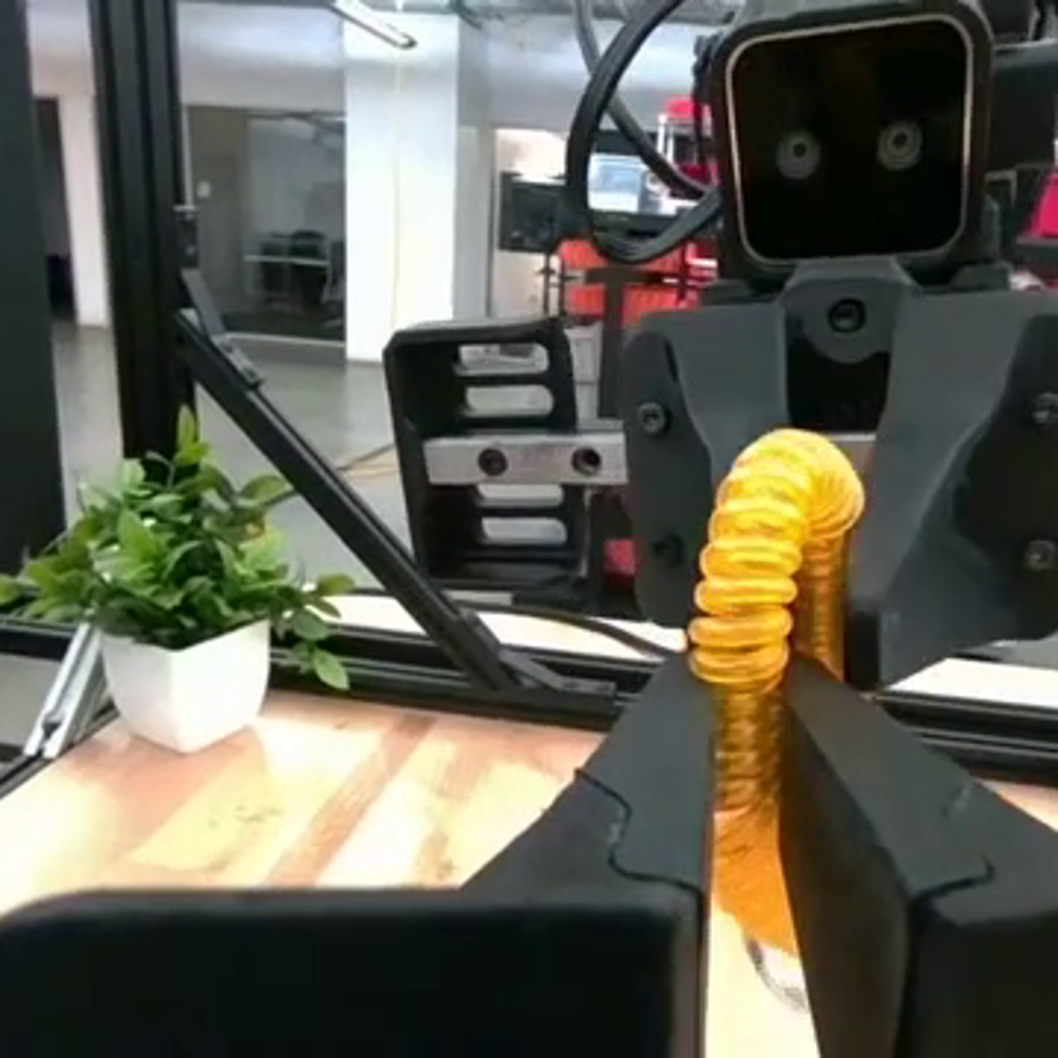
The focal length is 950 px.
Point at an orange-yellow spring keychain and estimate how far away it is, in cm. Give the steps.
Position in the image: (789, 504)
Edge pixels: (733, 914), (792, 430)
Span in the image = sqrt((792 - 733)^2 + (914 - 430)^2) = 488 px
Actual span: about 5.3 cm
Distance = focal length * actual span / span in the image = 950 * 5.3 / 488 = 10.3 cm
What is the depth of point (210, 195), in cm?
495.1
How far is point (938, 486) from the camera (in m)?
0.138
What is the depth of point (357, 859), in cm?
46.0
